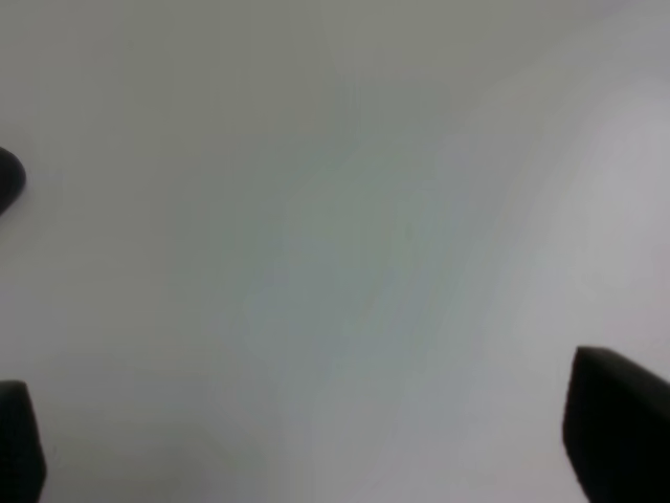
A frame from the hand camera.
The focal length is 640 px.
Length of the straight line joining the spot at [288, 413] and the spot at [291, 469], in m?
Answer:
Around 0.032 m, point to point.
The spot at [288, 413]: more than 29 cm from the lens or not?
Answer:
Yes.
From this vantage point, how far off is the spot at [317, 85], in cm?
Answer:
Approximately 51.8 cm.
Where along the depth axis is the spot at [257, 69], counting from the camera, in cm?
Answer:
Looks like 52.7 cm.
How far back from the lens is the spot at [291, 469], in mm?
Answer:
About 355 mm from the camera.
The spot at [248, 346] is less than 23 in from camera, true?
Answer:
Yes.
